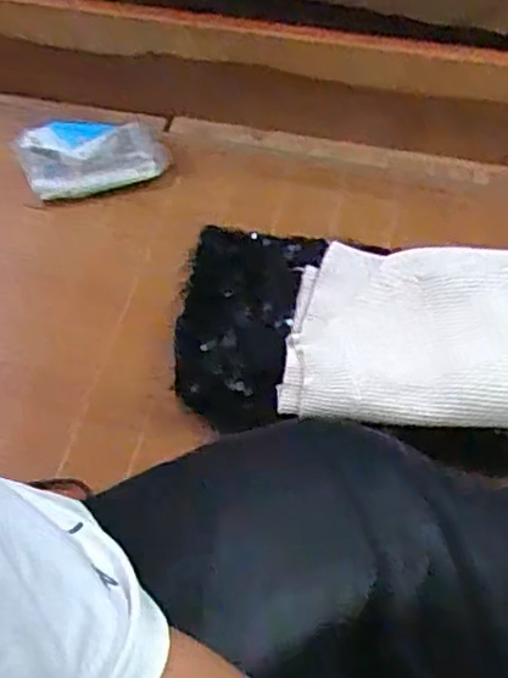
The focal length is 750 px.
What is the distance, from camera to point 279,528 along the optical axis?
0.52 m

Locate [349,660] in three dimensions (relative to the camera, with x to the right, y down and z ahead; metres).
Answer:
(0.067, 0.227, 0.522)

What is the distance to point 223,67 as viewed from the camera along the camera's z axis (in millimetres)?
895

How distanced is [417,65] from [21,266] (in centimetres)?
48.9

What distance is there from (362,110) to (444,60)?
11.8 cm

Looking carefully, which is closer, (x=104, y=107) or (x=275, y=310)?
(x=275, y=310)

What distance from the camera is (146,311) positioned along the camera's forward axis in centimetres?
78.9

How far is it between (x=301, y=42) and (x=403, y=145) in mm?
178

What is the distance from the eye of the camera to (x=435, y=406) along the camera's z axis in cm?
65.9

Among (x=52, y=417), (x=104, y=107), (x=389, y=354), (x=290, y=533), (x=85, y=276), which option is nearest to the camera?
(x=290, y=533)

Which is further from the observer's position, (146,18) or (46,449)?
(146,18)

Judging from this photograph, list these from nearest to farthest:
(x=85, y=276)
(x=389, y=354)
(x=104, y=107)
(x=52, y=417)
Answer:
(x=389, y=354) < (x=52, y=417) < (x=85, y=276) < (x=104, y=107)

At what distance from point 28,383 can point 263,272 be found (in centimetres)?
27.7

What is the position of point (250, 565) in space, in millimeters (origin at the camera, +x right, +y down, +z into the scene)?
(-3, 157, 517)

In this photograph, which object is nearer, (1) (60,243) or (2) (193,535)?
(2) (193,535)

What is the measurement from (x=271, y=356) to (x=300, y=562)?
23.2 cm

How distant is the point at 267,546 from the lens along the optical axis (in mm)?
518

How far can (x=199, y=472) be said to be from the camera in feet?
1.79

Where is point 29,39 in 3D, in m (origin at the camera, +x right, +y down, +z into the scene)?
(-0.275, -0.366, 0.927)

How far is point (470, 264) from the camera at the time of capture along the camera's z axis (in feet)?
2.35

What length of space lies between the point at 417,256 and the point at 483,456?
20.2 centimetres

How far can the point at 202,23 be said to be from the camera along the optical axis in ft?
2.80

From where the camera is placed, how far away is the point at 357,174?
903mm
